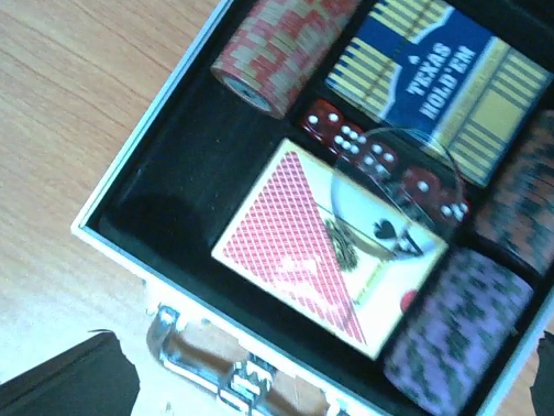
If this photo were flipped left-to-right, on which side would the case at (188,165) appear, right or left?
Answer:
right
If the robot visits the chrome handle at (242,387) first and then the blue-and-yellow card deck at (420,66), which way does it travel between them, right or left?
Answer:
right
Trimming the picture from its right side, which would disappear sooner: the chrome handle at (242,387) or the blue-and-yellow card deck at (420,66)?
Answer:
the blue-and-yellow card deck
